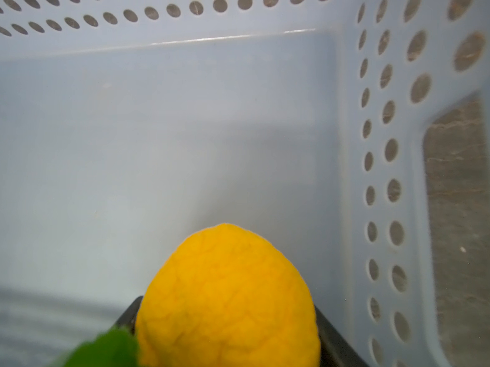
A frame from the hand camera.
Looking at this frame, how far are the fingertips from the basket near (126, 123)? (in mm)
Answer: 122 mm
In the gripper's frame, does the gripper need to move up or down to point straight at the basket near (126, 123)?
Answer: up
